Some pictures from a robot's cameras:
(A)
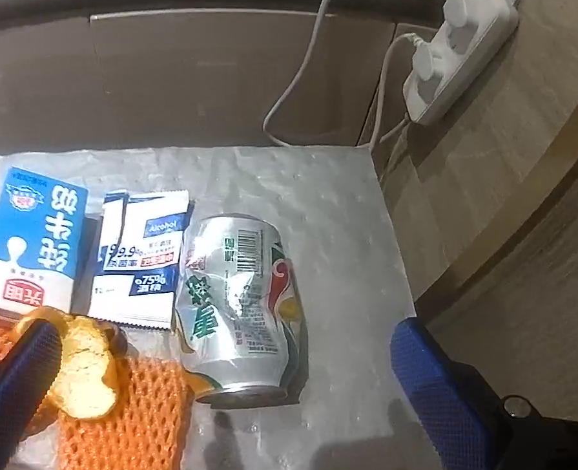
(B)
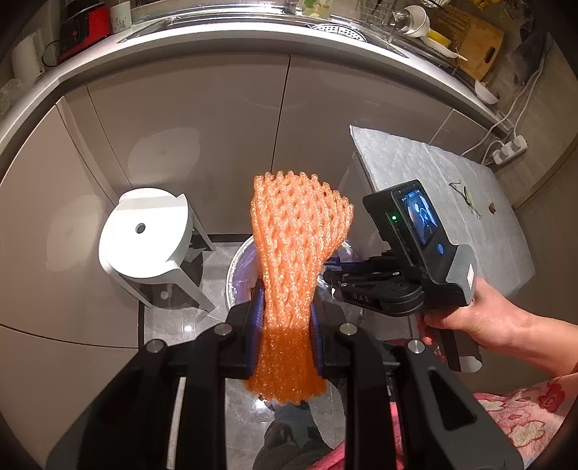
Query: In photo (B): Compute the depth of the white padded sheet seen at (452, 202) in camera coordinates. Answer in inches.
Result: Around 13.4 inches.
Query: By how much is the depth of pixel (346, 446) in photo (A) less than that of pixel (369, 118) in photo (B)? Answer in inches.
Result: 8.9 inches.
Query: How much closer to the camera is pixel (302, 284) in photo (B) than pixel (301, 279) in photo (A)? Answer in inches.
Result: 7.3 inches.
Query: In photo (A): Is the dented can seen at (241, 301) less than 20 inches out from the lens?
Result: Yep.
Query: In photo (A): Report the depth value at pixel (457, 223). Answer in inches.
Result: Around 14.7 inches.
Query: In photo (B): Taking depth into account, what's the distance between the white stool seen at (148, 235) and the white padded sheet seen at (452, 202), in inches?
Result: Around 28.0 inches.
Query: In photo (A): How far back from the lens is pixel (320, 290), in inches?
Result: Around 11.4 inches.
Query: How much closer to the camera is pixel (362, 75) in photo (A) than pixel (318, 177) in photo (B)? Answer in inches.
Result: 10.2 inches.
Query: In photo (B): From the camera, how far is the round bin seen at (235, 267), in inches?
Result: Around 15.4 inches.
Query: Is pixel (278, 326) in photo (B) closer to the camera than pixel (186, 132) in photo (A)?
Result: Yep.
